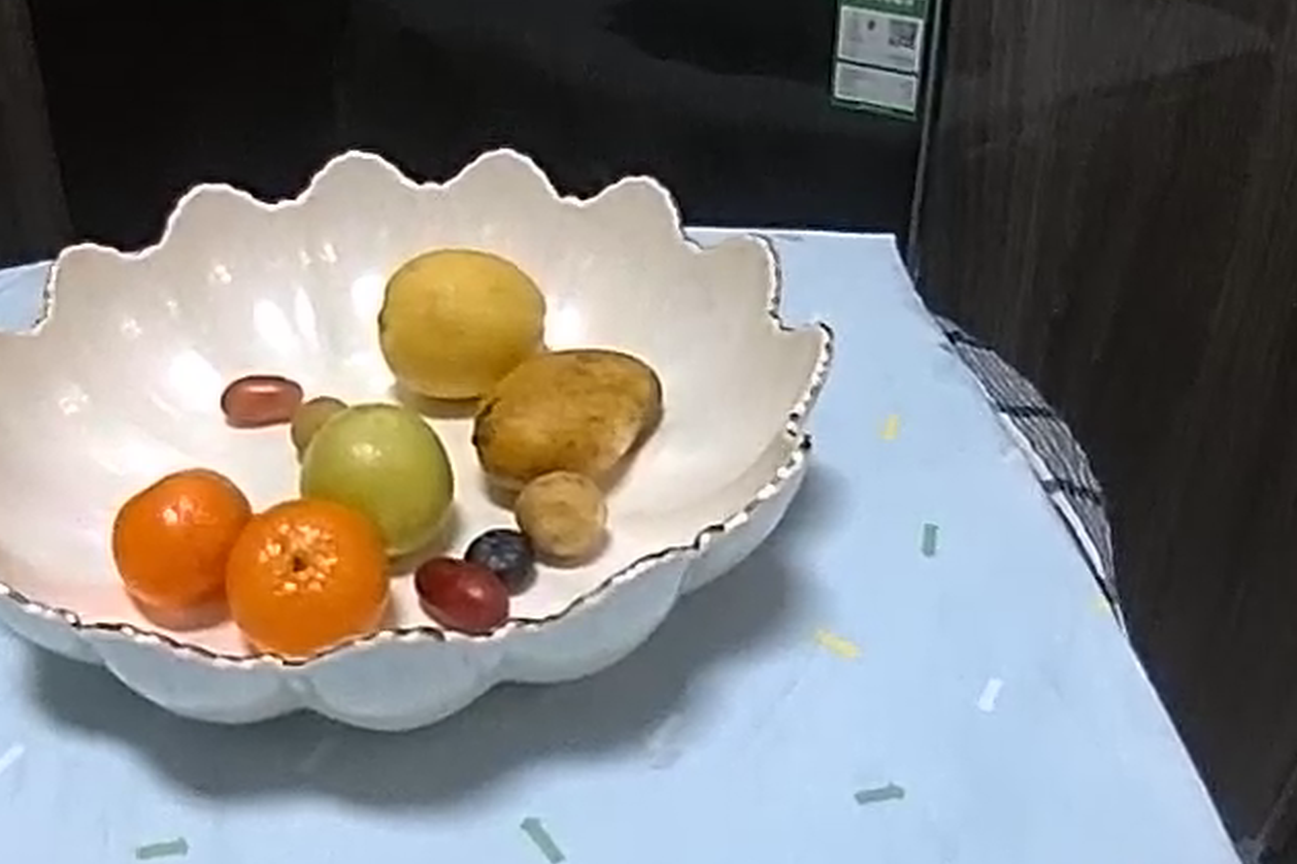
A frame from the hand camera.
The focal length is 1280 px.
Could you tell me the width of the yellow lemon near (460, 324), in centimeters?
5.7 centimeters
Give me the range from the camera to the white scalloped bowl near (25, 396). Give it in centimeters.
40.9 centimeters
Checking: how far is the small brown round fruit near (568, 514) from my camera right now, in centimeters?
38.3 centimeters
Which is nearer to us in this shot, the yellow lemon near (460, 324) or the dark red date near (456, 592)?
The dark red date
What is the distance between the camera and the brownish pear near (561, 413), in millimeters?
397 millimeters
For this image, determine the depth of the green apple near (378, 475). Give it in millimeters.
375 millimeters
